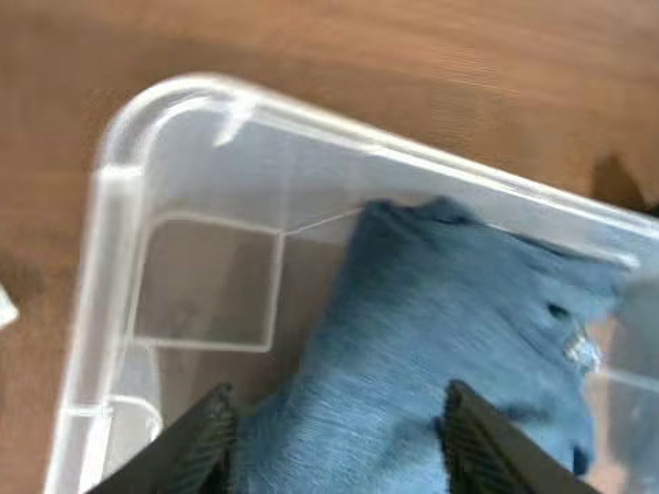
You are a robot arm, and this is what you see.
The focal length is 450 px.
The distance from the camera to the container at (x=110, y=179) is 11.0 cm.
Of the spot at pixel (x=203, y=431) and the spot at pixel (x=100, y=345), nearest the camera position is the spot at pixel (x=203, y=431).
The depth gap between the spot at pixel (x=131, y=74) and the farther spot at pixel (x=457, y=121) is 9.9 cm.
The camera is separated from the spot at pixel (x=282, y=288) by 26.6 cm.
The z-distance from the camera to the spot at pixel (x=124, y=44) is 23.9 cm.
Seen from the camera, the spot at pixel (x=238, y=372) lies at a depth of 25.2 cm.
Taking depth into account, the spot at pixel (x=131, y=74) and the container at (x=110, y=179) are 15.9 cm apart.
